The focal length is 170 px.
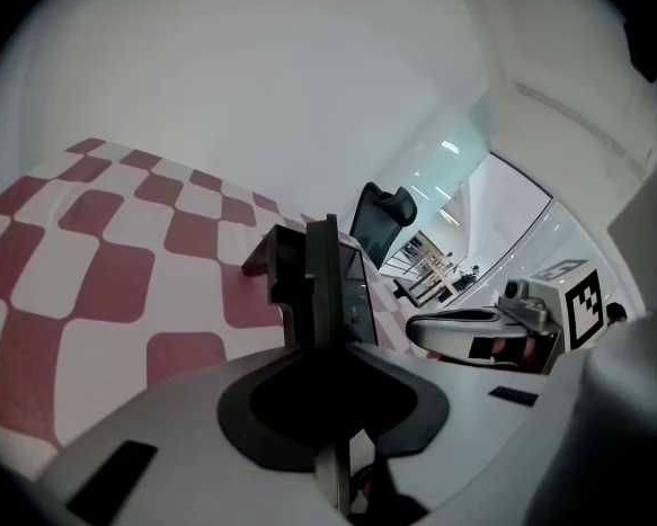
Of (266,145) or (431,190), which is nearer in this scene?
(266,145)

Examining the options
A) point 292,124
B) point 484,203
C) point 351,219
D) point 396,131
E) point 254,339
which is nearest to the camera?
point 254,339

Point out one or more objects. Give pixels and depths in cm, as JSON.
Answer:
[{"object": "dark bulk", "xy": [278, 273], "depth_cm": 13.1}]

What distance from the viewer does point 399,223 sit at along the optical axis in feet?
3.524

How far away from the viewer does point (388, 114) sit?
2.650ft

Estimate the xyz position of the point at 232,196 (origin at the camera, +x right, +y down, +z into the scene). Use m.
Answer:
(-0.190, -0.131, 0.298)

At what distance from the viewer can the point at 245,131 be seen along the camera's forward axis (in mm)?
620

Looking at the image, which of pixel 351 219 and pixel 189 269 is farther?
pixel 351 219

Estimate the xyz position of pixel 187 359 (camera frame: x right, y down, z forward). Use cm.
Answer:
(-11.1, 7.7, 10.2)

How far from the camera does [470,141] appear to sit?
1.113 meters

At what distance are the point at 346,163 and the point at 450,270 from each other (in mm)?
3861

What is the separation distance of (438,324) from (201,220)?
0.310m

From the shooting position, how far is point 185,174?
24.2cm

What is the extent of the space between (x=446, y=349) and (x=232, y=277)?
0.748 ft

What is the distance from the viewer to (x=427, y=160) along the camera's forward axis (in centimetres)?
116.1

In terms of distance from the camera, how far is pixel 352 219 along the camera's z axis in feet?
4.520

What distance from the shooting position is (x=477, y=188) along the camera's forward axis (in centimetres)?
219.7

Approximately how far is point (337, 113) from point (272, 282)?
1.006m
